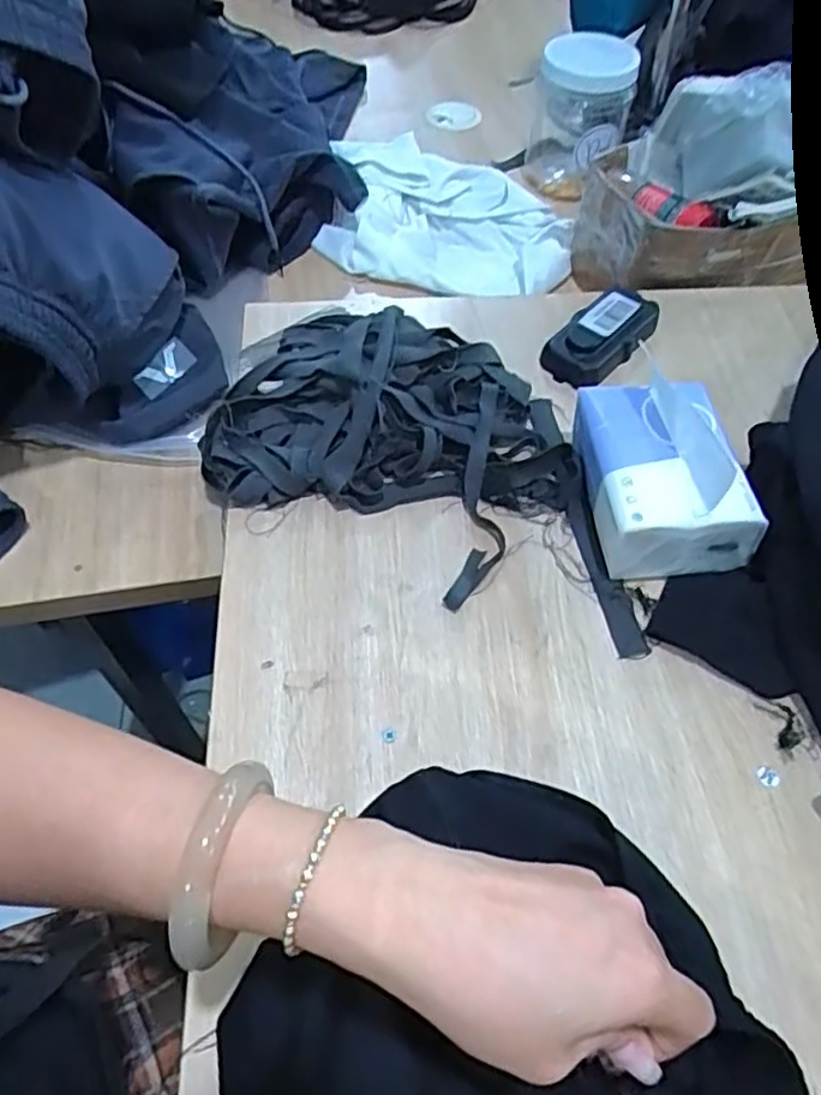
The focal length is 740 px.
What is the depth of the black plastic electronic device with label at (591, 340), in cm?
56.8
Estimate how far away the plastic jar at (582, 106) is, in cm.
75.6
